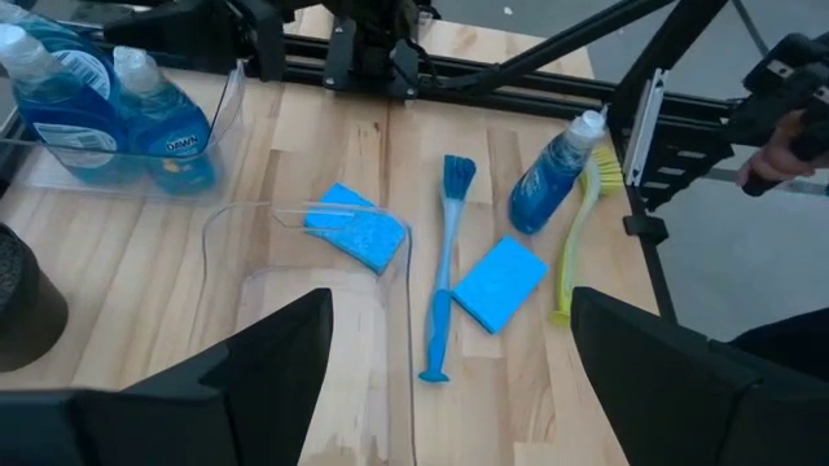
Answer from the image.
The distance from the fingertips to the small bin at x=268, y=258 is 37 centimeters.
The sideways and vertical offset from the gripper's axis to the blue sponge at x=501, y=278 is 8 centimeters right and 14 centimeters down.
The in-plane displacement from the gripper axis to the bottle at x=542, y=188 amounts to 12 centimeters right and 5 centimeters down.
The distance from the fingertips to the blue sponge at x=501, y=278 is 36 centimeters.
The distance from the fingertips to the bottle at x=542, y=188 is 37 centimeters.
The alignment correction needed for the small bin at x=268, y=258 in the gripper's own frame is 17 centimeters left and 12 centimeters down.
